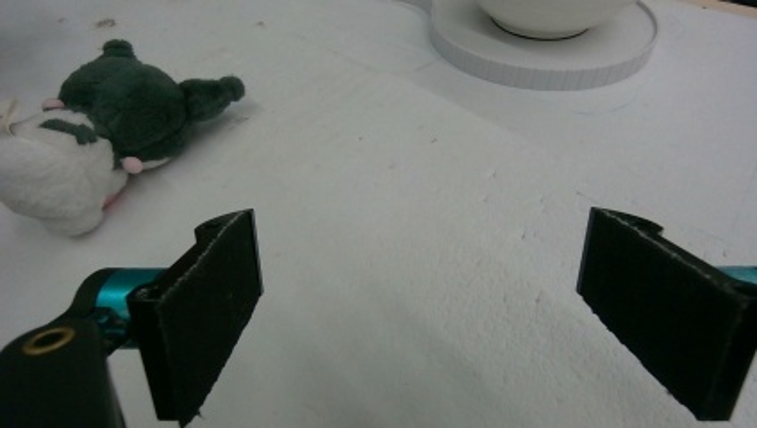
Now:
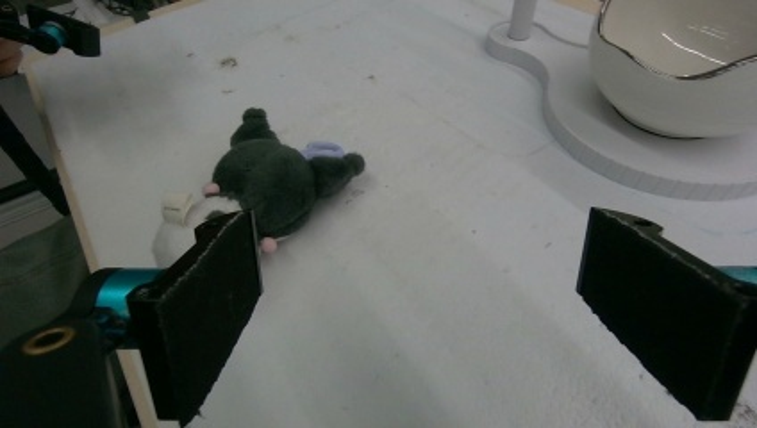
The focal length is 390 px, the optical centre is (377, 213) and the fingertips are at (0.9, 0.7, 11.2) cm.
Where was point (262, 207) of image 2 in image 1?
[117, 121]
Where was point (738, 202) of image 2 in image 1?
[606, 86]
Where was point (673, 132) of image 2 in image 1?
[551, 32]
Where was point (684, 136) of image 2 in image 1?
[556, 36]
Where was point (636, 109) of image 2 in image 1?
[518, 14]
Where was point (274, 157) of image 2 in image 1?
[128, 71]
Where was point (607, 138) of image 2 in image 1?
[487, 45]
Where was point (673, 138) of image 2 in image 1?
[547, 40]
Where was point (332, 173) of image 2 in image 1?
[205, 92]
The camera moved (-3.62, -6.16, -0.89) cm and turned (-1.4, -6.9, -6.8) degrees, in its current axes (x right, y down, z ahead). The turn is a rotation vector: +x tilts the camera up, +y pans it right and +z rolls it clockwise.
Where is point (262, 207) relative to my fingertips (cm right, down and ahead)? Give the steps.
Match in image 1: (117, 121)
Lens distortion: small
With the camera's turn undone = (117, 121) rotated by (1.4, 6.9, 6.8) degrees = (191, 92)
Shift in y = 92 − 207 = -115 px
Pixels from centre = 92 − 213 = -121 px
Depth = (focal length × move down − pixels from centre × move ahead) / shift = (390 × (-6.16) − (-121) × (-0.89)) / (-115) = (-2402.4 − 107.69) / (-115) = -2510.09 / (-115) = 21.8 cm
Right of the camera = (x − centre x) × depth / focal length = (262 − 377) × 21.8 / 390 = -6.4 cm
Down from the camera = (y − centre y) × depth / focal length = (207 − 213) × 21.8 / 390 = -0.3 cm
From the fingertips = (right, down, depth) − fingertips = (-6.4, -0.3, 21.8) − (0.9, 0.7, 11.2) = (-7.3, -1.0, 10.6) cm
Would closing now pinch that exact spot? no
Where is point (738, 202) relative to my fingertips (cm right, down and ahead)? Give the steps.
Match in image 1: (606, 86)
Lens distortion: small
With the camera's turn undone = (606, 86) rotated by (1.4, 6.9, 6.8) degrees = (692, 98)
Shift in y = 98 − 202 = -104 px
Pixels from centre = 98 − 213 = -115 px
Depth = (focal length × move down − pixels from centre × move ahead) / shift = (390 × (-6.16) − (-115) × (-0.89)) / (-104) = (-2402.4 − 102.35) / (-104) = -2504.75 / (-104) = 24.1 cm
Right of the camera ≈ 22.5 cm
Down from the camera ≈ -0.7 cm
From the fingertips = (right, down, depth) − fingertips = (22.5, -0.7, 24.1) − (0.9, 0.7, 11.2) = (21.6, -1.4, 12.9) cm
Would closing now pinch that exact spot? no
